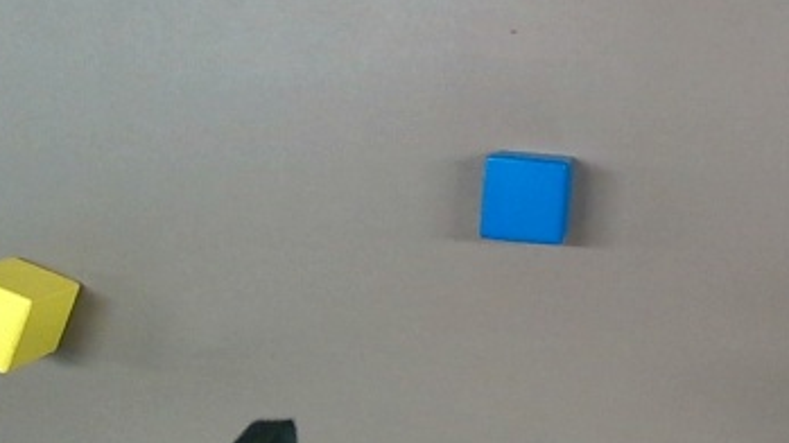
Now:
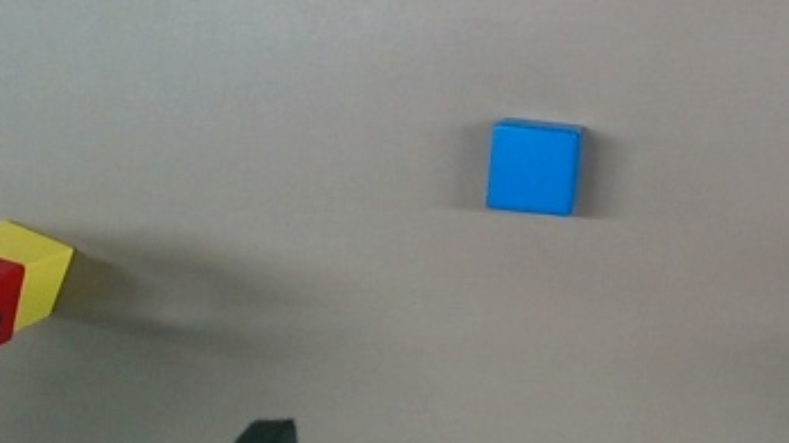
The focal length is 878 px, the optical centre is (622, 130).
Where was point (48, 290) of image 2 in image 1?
[54, 326]
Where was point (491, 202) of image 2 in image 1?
[485, 232]
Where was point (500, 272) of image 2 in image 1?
[495, 301]
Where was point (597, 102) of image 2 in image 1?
[587, 134]
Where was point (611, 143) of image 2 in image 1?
[601, 173]
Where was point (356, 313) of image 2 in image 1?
[354, 343]
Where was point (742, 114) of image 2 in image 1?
[728, 143]
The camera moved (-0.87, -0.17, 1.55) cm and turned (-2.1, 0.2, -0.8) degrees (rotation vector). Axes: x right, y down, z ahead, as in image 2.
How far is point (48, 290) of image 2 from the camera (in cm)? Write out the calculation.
In image 1: (54, 326)
Lens distortion: too large to triangulate
Estimated depth: about 54.7 cm
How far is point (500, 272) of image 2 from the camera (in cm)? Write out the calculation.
In image 1: (495, 301)
Lens distortion: small
With the camera's turn undone = (495, 301) rotated by (2.1, -0.2, 0.8) degrees = (491, 266)
Parallax in x = 491 - 500 = -9 px, too small to triangulate
Estimated depth: about 55.9 cm
